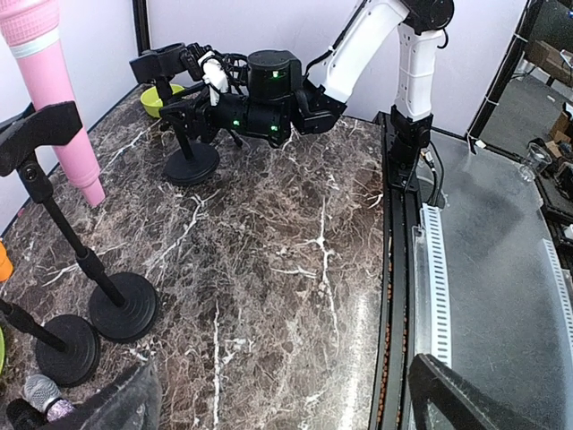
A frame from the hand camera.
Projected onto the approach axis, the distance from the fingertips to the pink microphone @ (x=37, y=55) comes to 0.101 m.
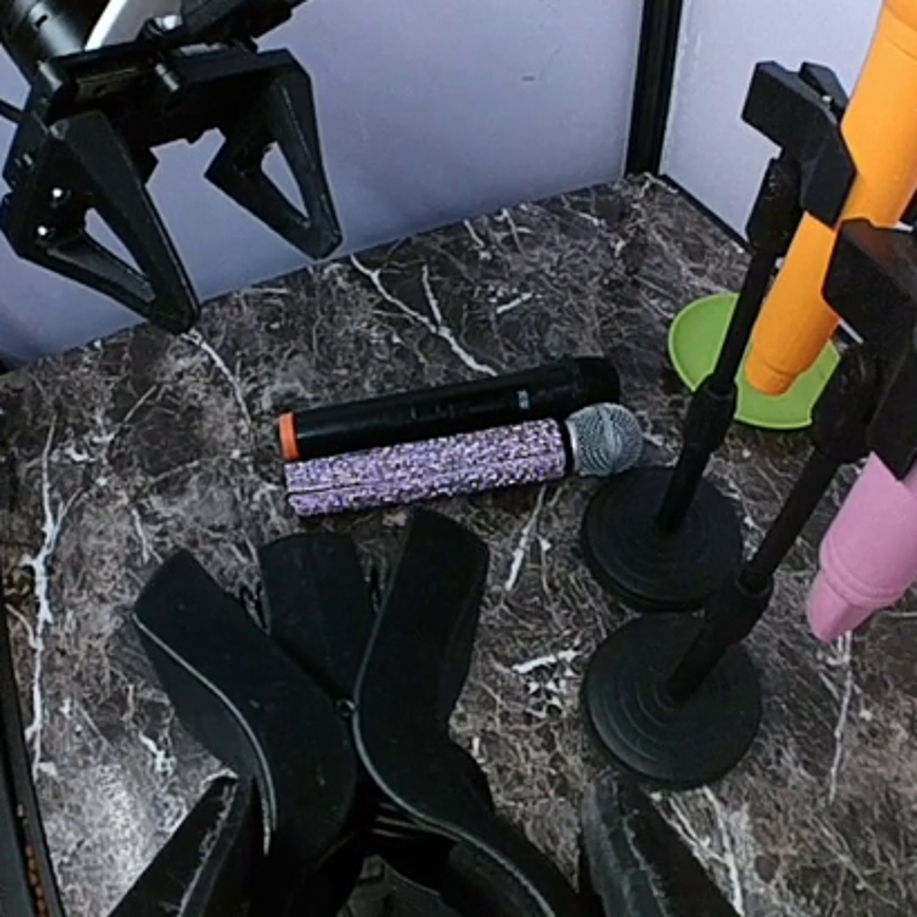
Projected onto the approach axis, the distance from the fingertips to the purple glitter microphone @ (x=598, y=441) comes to 0.376 m.
